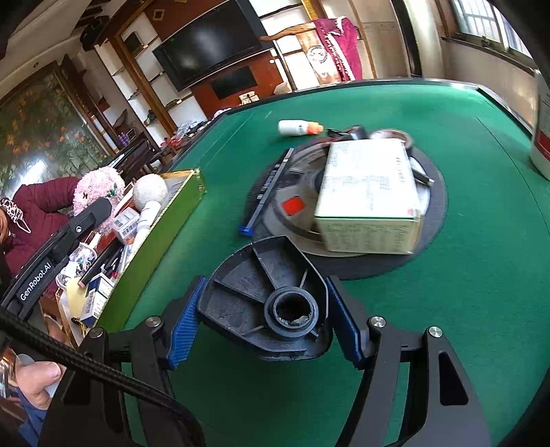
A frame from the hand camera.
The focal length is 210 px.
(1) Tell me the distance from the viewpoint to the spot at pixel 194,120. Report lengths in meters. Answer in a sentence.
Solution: In camera coordinates, the spot at pixel 194,120 has a depth of 2.273 meters.
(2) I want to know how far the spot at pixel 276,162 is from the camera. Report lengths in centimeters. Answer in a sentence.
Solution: The distance between the lens and the spot at pixel 276,162 is 27.3 centimeters.
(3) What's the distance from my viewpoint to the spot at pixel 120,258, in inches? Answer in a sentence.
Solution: In camera coordinates, the spot at pixel 120,258 has a depth of 10.8 inches.
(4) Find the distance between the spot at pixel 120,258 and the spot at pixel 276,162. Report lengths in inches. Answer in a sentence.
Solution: Taking depth into account, the spot at pixel 120,258 and the spot at pixel 276,162 are 10.9 inches apart.
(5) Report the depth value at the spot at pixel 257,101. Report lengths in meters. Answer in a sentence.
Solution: The spot at pixel 257,101 sits 0.573 meters from the camera.
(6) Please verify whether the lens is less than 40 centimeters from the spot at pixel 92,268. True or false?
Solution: true
